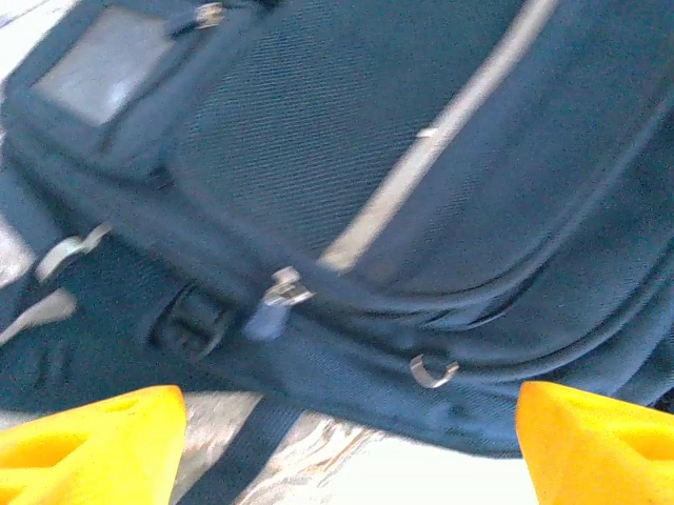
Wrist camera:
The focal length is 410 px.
Is it the surface at (127, 455) or the surface at (387, 28) that's farther from the camera?
Answer:
The surface at (387, 28)
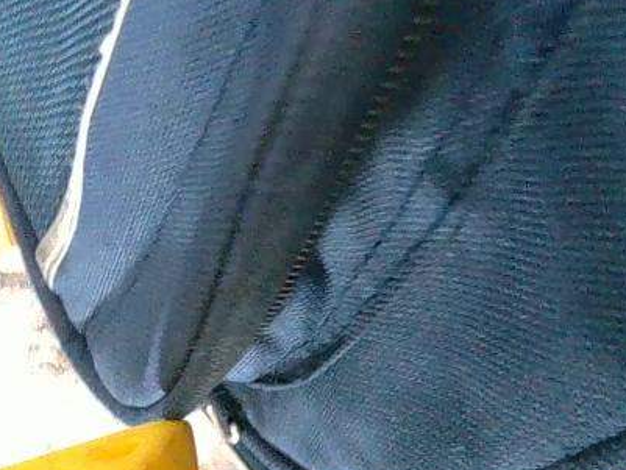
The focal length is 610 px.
Is it the surface at (615, 178) or the surface at (69, 136) that's farther from the camera?
Answer:
The surface at (69, 136)
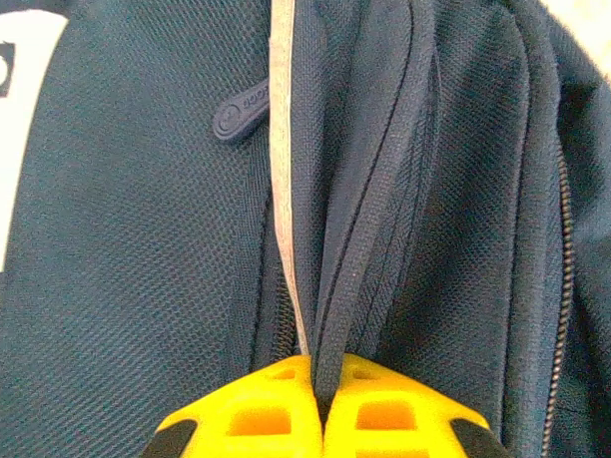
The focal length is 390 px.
Is it the surface at (109, 176) or the surface at (525, 225) that's farther from the camera?
Answer:
The surface at (109, 176)
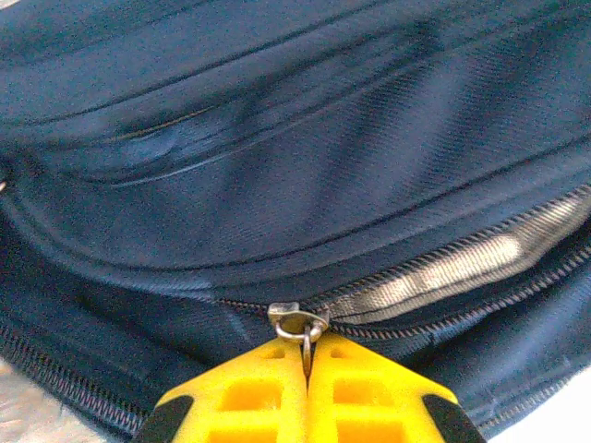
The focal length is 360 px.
Is it the surface at (223, 398) or the surface at (311, 235) that's farther from the camera?
Answer:
The surface at (311, 235)
